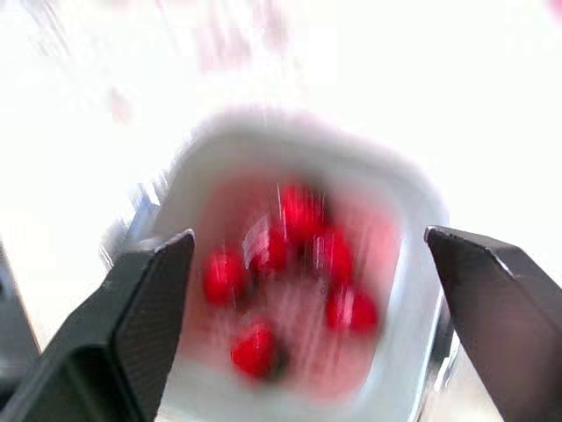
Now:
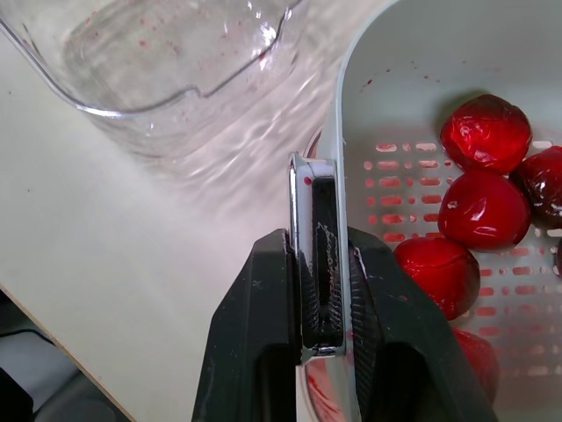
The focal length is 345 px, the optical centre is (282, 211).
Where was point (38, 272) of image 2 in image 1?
out of view
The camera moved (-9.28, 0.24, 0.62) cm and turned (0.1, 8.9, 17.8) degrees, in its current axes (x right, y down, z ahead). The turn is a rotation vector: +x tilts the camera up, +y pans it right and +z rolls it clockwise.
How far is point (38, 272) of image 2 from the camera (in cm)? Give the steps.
Match in image 1: out of view, so can't triangulate
Estimated depth ≈ 19.9 cm
